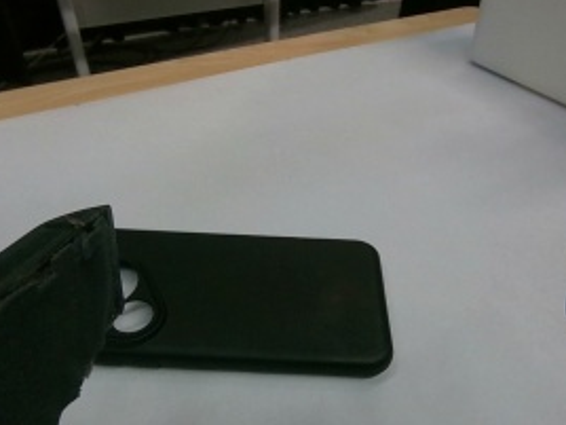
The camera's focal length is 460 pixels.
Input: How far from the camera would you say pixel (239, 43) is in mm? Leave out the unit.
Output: 2092
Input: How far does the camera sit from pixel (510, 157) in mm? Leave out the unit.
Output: 330
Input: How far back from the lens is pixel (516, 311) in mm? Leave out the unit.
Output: 224
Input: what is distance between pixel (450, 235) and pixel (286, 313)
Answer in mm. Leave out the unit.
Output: 117
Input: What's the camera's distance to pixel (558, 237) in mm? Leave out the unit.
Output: 266
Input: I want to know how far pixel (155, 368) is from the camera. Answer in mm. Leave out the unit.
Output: 197
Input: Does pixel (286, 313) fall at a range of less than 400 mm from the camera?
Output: Yes
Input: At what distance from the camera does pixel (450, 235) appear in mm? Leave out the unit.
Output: 266
